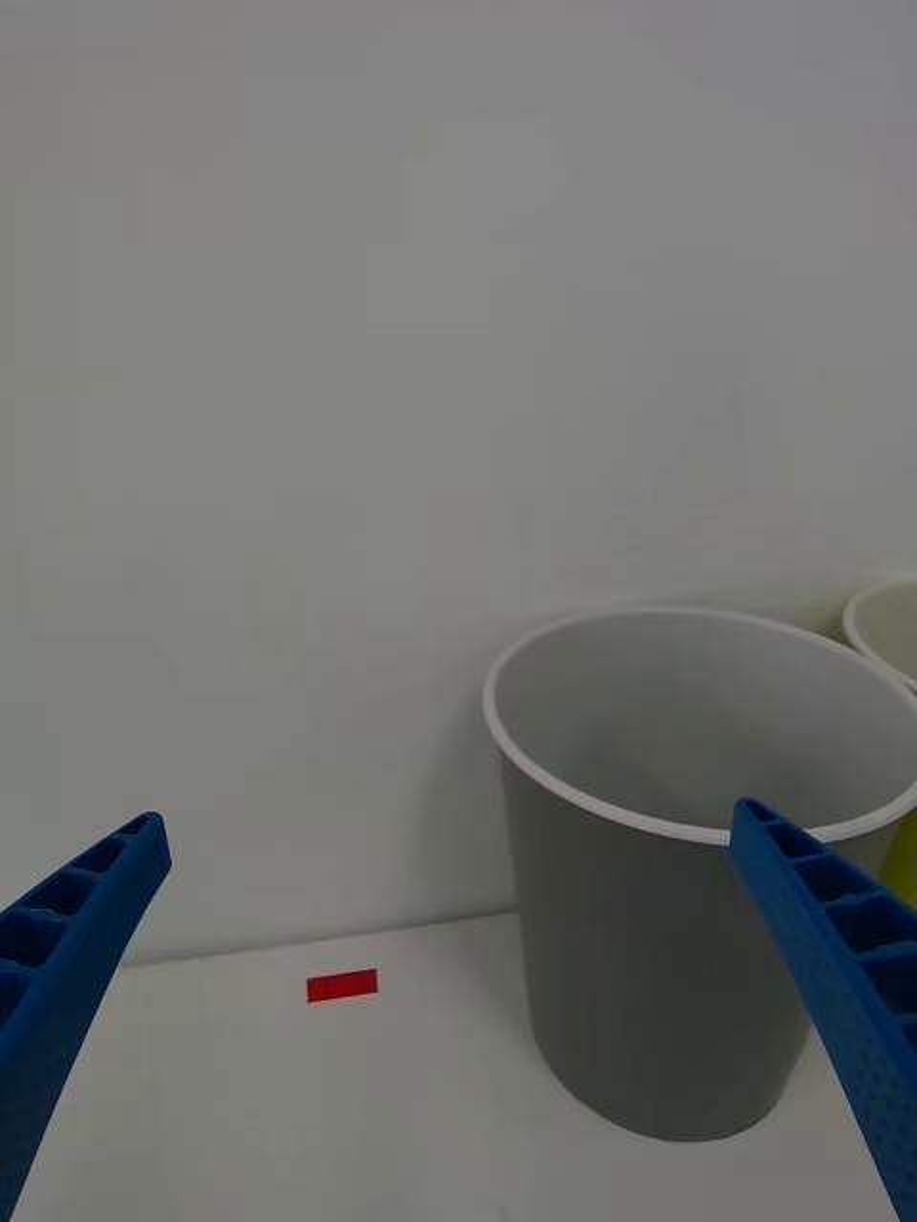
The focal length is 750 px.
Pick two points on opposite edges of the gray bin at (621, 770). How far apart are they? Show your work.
Real span ≈ 28.1 cm
Opposite edges: (701, 611), (701, 1138)
Span in pixels = 1138 − 611 = 527 px
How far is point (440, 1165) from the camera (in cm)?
38.6
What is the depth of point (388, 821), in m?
0.491
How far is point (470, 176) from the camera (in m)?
0.346
